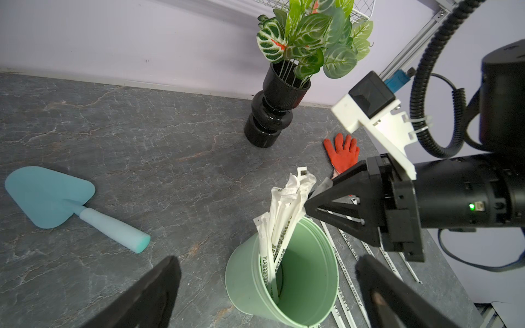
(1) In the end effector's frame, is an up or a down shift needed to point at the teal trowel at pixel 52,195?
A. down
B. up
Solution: A. down
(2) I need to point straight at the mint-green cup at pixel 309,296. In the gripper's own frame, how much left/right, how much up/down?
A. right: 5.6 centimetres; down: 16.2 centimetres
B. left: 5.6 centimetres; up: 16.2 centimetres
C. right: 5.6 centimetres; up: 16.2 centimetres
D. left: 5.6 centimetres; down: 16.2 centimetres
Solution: A. right: 5.6 centimetres; down: 16.2 centimetres
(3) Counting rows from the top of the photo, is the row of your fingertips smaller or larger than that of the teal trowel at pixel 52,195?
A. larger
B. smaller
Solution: A. larger
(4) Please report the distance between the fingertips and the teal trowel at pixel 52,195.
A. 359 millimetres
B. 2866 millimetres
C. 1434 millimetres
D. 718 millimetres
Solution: A. 359 millimetres
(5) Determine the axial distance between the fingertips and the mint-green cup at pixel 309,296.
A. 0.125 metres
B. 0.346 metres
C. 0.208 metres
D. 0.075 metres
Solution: D. 0.075 metres
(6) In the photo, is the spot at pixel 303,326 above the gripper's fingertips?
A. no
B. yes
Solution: A. no
